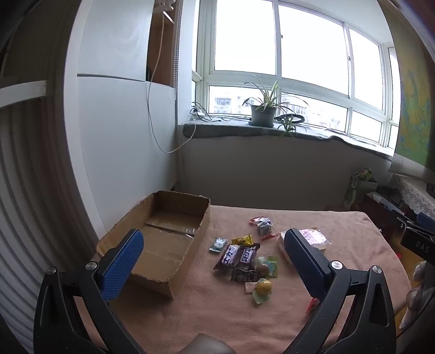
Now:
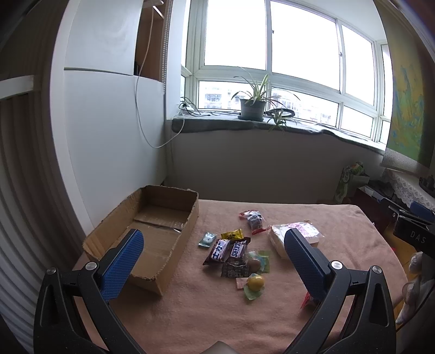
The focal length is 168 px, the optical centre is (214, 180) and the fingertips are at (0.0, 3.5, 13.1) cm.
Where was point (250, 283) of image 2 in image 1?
[259, 287]
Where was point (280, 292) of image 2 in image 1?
[286, 297]
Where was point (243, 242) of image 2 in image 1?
[253, 248]
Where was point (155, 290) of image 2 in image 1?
[167, 293]
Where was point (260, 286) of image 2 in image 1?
[268, 290]
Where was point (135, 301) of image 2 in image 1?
[147, 303]
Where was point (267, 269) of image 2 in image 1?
[275, 274]
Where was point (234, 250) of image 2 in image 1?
[244, 256]
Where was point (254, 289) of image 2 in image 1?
[262, 293]
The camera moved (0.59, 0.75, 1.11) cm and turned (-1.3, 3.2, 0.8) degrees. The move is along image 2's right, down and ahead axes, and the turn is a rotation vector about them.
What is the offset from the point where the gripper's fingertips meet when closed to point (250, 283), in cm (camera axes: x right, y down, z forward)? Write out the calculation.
Same point in image 1: (259, 287)
Lens distortion: too large to triangulate
Depth by eye ≈ 23.6 cm
Right of the camera ≈ 6.1 cm
Down from the camera ≈ 17.0 cm
From the fingertips = (right, down, depth) − fingertips = (6.1, 17.0, 23.6) − (0.0, 3.5, 13.1) = (6.1, 13.5, 10.5) cm
Between the fingers? no
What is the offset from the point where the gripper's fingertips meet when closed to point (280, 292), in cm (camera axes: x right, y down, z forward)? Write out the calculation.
Same point in image 1: (286, 297)
Lens distortion: too large to triangulate
Depth by eye ≈ 22.8 cm
Right of the camera ≈ 11.5 cm
Down from the camera ≈ 19.5 cm
From the fingertips = (right, down, depth) − fingertips = (11.5, 19.5, 22.8) − (0.0, 3.5, 13.1) = (11.5, 16.0, 9.7) cm
Between the fingers? no
